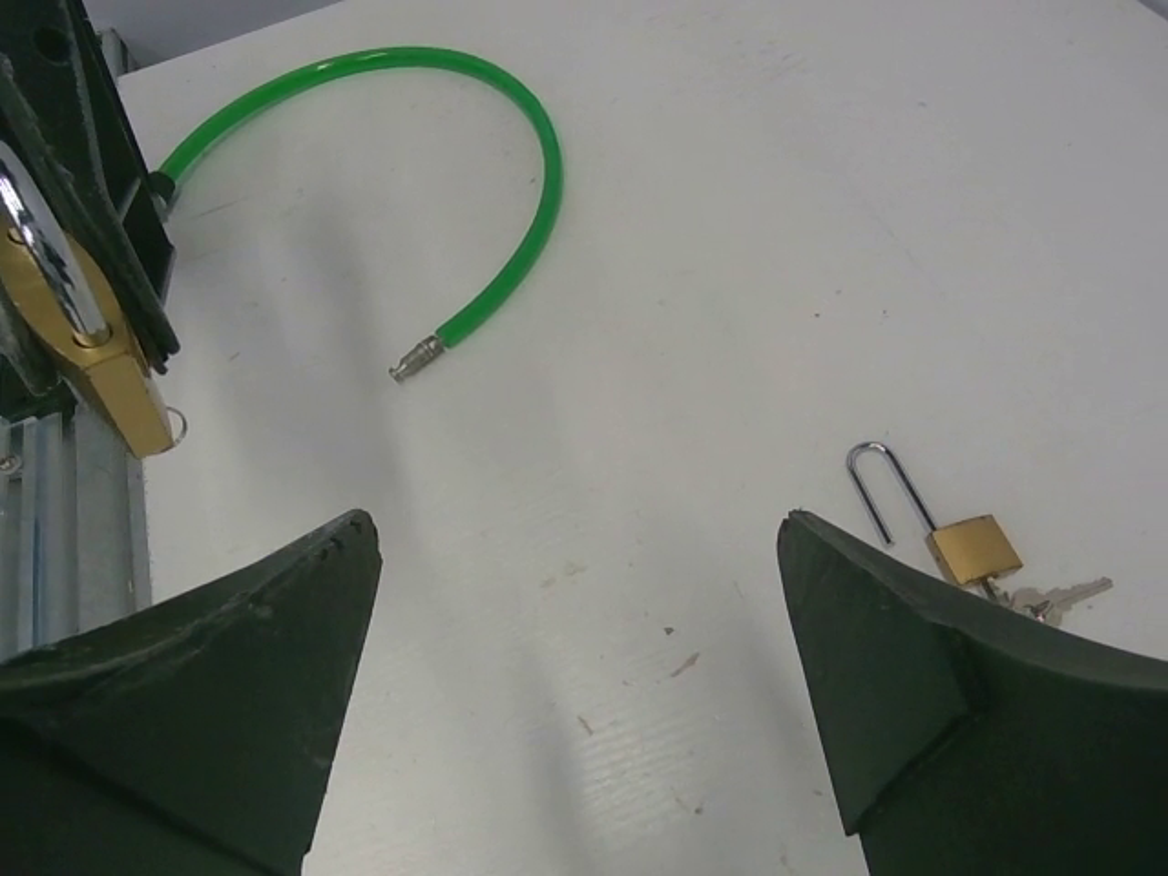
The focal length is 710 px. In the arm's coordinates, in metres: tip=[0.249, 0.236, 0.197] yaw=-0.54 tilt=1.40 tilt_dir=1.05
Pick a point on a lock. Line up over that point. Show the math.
Lock: at (975, 555)
Spot straight below the gripper: (633, 690)
Error right in the picture ≈ 0.149 m
Error up in the picture ≈ 0.049 m
Picture right, in the arm's axes = (cos(yaw), sin(yaw)) = (cos(-0.54), sin(-0.54)) = (0.858, -0.514)
Picture up, in the arm's axes = (-sin(yaw), cos(yaw)) = (0.514, 0.858)
Move = error right · picture right + error up · picture up = 0.149 · (0.858, -0.514) + 0.049 · (0.514, 0.858) = (0.153, -0.035) m
Target = tip + move = (0.249, 0.236) + (0.153, -0.035) = (0.402, 0.201) m
Length of the move = √(0.153² + (-0.035)²) = 0.157 m
Lined up to begin with (within 0.02 m)? 0.157 ≥ 0.02, so no
